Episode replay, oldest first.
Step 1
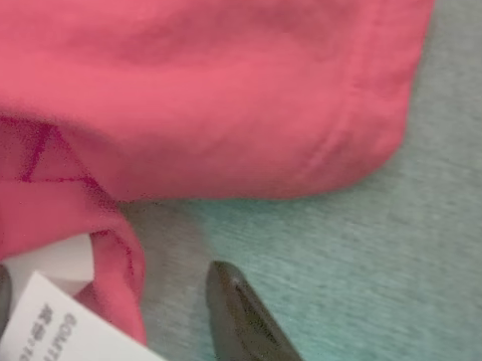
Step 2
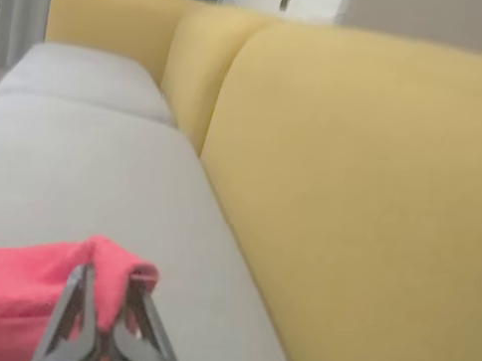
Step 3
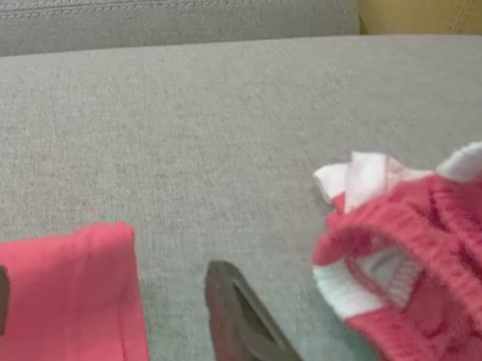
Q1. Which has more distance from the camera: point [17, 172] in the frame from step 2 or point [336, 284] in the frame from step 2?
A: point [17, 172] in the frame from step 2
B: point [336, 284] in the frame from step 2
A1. A

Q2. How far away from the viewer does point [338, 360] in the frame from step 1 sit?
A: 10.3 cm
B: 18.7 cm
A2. A

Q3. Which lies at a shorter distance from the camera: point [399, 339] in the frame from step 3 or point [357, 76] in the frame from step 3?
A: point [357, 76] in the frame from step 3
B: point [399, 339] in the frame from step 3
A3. B

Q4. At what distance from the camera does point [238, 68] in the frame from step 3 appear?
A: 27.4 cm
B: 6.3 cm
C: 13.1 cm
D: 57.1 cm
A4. A

